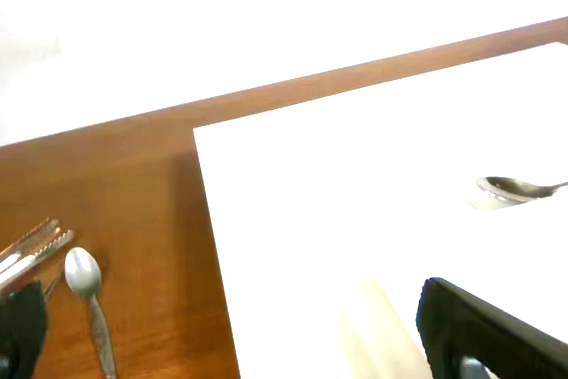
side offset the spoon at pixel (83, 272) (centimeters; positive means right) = -12.3
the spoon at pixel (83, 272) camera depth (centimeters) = 32.2
